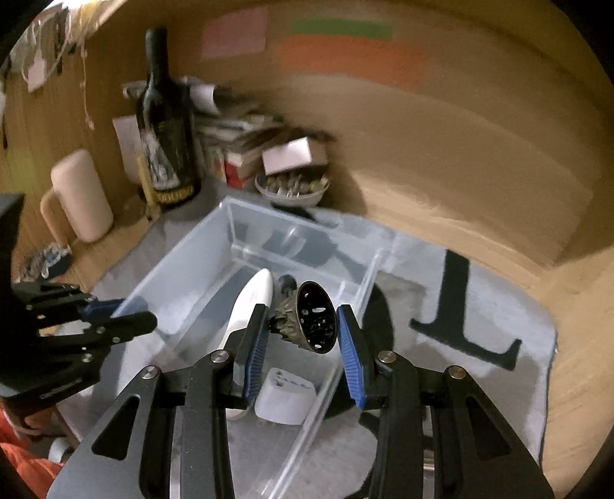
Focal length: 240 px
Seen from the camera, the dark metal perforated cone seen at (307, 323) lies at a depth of 123 mm.
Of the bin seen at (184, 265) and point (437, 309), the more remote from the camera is point (437, 309).
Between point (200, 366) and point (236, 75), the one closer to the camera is point (200, 366).
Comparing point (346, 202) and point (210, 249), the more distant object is point (346, 202).
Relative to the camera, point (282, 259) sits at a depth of 256 mm.
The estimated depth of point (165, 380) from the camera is 67 mm.
